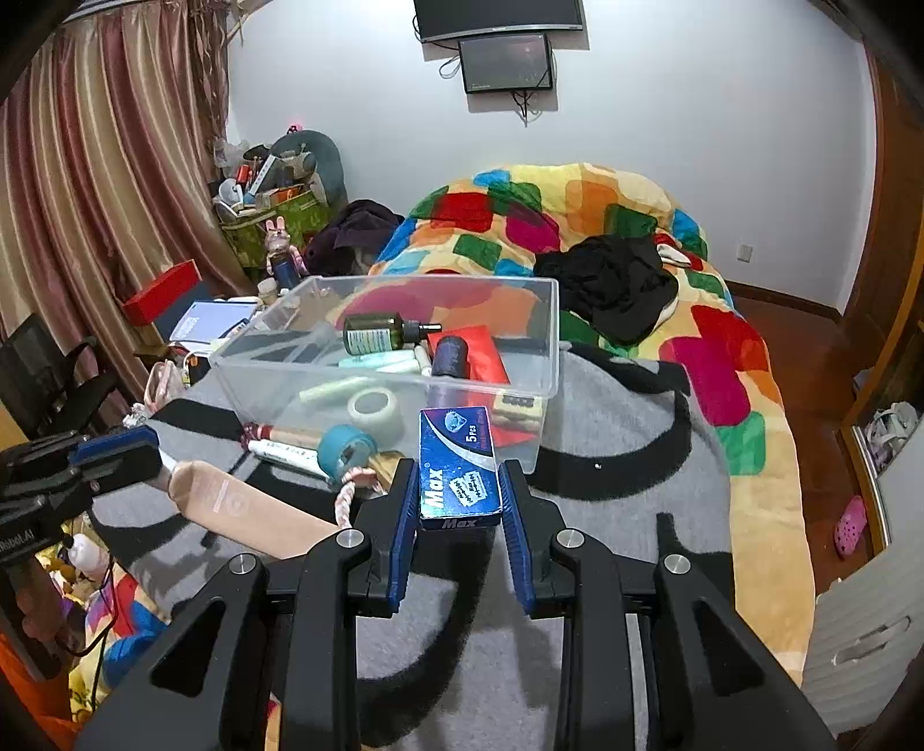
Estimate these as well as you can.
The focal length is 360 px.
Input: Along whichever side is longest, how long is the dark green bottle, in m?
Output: 0.094 metres.
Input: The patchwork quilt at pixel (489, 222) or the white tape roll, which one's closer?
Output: The nearer one is the white tape roll.
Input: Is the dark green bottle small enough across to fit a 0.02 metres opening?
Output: no
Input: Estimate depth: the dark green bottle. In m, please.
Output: Depth: 0.323 metres.
